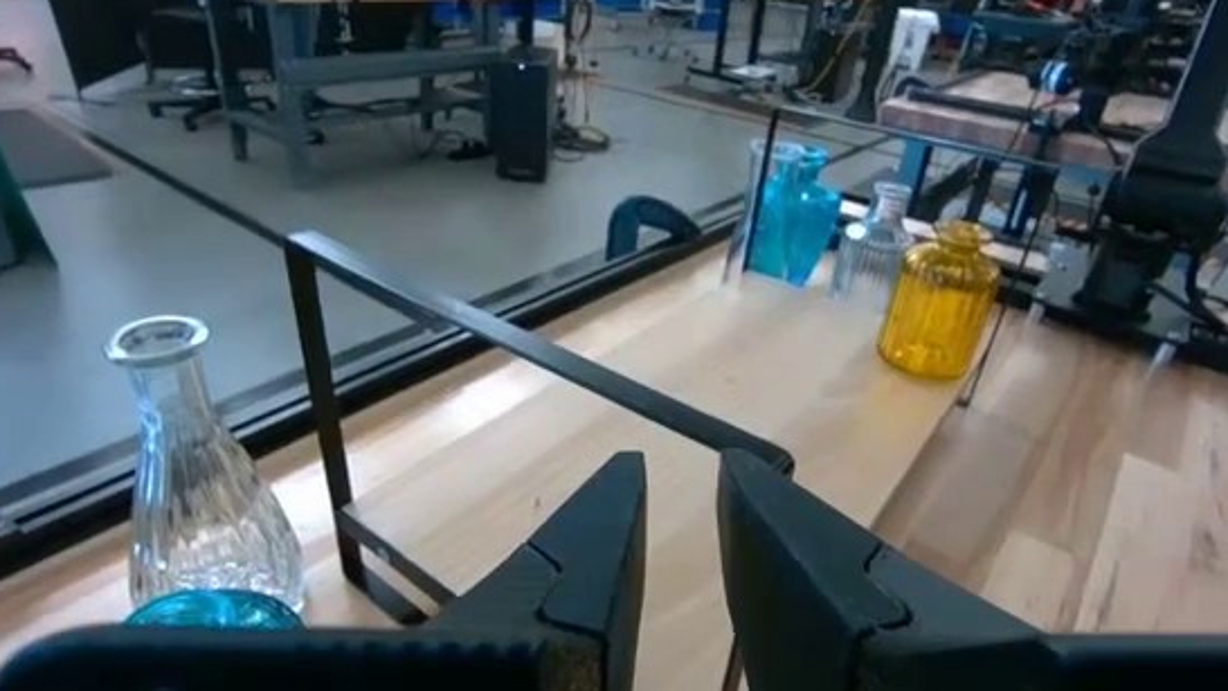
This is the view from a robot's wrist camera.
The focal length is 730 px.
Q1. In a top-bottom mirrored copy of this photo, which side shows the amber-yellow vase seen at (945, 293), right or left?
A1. right

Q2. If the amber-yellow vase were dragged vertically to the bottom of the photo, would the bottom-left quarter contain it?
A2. no

